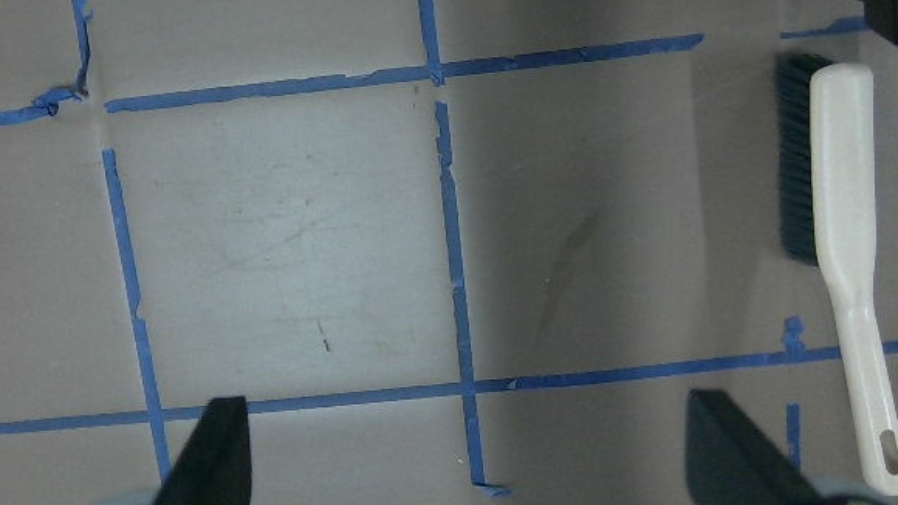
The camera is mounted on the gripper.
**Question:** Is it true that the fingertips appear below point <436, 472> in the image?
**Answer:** No.

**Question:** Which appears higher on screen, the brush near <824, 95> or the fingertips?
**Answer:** In the photo, the brush near <824, 95> appears higher than the fingertips.

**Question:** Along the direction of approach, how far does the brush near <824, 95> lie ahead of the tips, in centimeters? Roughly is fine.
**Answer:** 29 cm or so.

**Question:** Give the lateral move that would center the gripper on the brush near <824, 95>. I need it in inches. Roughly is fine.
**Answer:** For the brush near <824, 95>: 10 in right.

